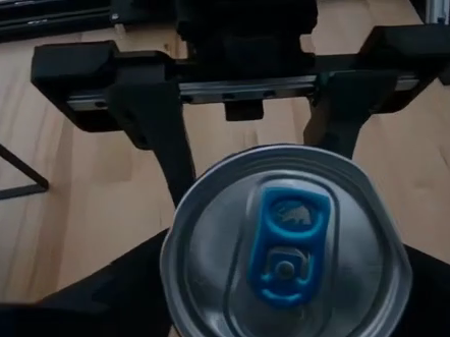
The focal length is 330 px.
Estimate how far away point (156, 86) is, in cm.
13.3
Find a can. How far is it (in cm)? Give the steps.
Position in the image: (286, 274)
Opposite edges: (162, 255), (404, 253)
Apparent size = √((404 − 162)² + (255 − 253)²) = 242 px
True size ≈ 5.5 cm
Depth = focal length × true size / apparent size = 330 × 5.5 / 242 = 7.5 cm
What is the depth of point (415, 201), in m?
0.32
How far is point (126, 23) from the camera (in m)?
0.46
